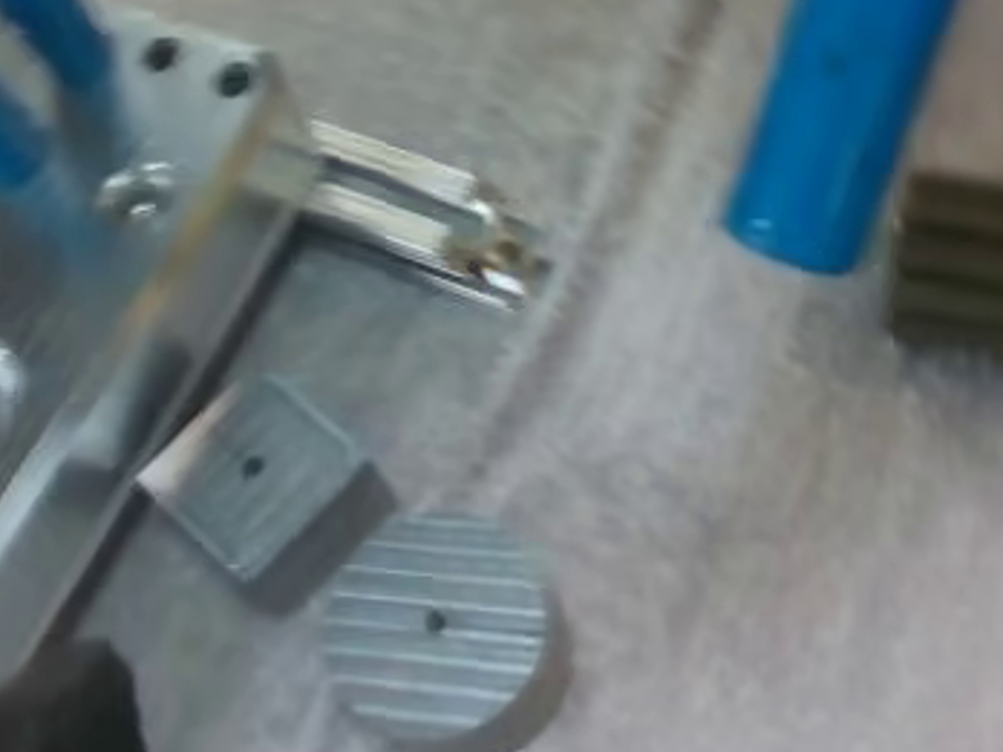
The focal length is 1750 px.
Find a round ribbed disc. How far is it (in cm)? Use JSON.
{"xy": [445, 620], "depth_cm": 37.7}
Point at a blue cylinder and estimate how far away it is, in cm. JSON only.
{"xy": [874, 7], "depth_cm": 19.1}
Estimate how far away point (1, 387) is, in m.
0.393
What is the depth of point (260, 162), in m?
0.424
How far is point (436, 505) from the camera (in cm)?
41.7
